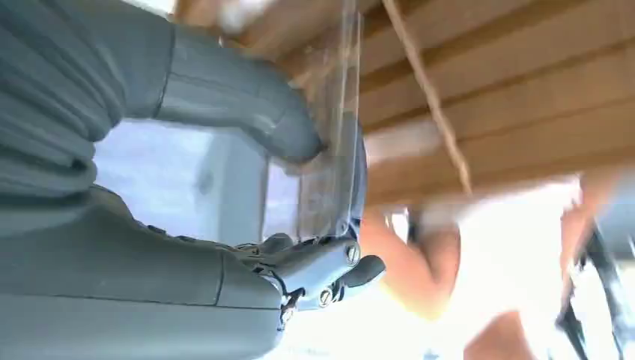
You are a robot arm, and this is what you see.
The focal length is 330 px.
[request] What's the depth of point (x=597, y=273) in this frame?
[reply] 152.0 centimetres, roughly.
